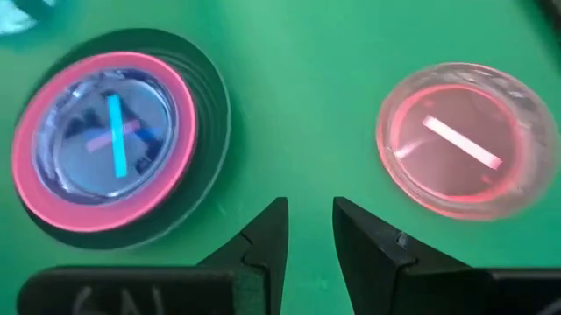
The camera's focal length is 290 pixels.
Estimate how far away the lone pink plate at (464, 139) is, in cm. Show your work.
True size ≈ 15.8 cm
Edges: (465, 64), (465, 218)
Size in the image = 218 - 64 = 154 px
Distance = focal length × true size / size in the image = 290 × 15.8 / 154 = 29.8 cm
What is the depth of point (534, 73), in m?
0.287
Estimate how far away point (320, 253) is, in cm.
27.4
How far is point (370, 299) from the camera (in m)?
0.074
